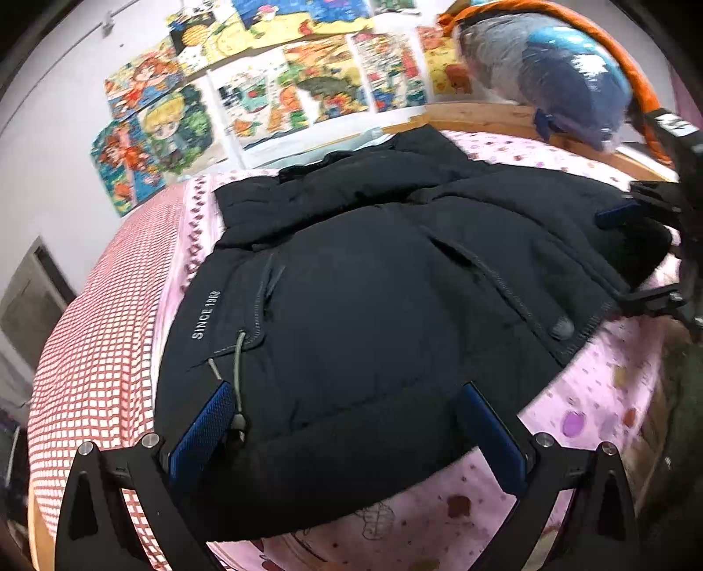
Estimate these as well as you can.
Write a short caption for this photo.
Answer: A black padded jacket lies spread out in front of a gripper, with colourful pictures on the wall behind.
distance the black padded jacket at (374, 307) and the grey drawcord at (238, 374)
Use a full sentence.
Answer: A straight line from the black padded jacket at (374, 307) to the grey drawcord at (238, 374) would be 7.5 cm long.
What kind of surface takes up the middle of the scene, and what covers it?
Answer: It is a wooden-edged surface covered with pink patterned cloth and a red-and-white checked cloth.
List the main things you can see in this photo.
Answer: black jacket, patterned cloths, colourful pictures, plastic-wrapped bundle, orange cord, gripper fingers
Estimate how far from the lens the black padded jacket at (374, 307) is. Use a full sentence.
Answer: As far as I can tell, the black padded jacket at (374, 307) is 13.8 cm from the camera.
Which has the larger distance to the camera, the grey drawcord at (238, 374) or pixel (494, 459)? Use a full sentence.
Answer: Between the grey drawcord at (238, 374) and pixel (494, 459), the one lying at greater depth is the grey drawcord at (238, 374).
